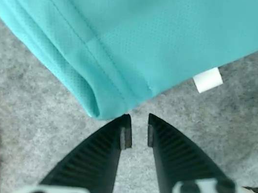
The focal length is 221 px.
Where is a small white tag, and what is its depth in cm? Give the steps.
Pixel: (208, 81)
Endpoints: (195, 85), (220, 74)
Apparent size = √((220 − 195)² + (85 − 74)²) = 27 px
Physical size ≈ 1.5 cm
Depth = focal length × physical size / apparent size = 221 × 1.5 / 27 = 12.3 cm
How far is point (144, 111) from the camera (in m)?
0.138
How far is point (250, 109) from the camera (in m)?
0.145
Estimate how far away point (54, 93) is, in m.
0.121
